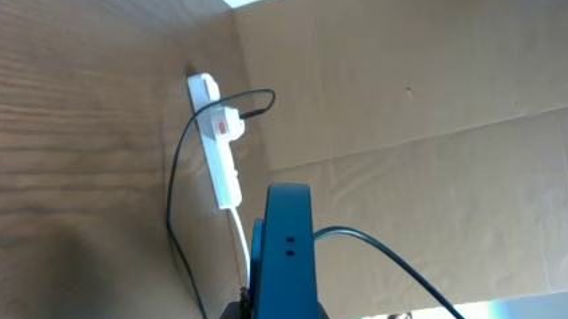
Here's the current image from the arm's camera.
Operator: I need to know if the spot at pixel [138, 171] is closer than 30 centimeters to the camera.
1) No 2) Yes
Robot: 1)
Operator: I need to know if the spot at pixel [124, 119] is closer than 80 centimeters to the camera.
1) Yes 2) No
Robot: 1)
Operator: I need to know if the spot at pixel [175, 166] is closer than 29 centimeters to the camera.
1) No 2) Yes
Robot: 1)
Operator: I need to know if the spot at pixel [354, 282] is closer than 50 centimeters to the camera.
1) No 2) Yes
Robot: 1)
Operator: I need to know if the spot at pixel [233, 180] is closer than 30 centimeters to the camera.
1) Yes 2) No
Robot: 2)
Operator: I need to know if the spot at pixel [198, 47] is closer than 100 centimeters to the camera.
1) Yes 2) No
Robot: 1)
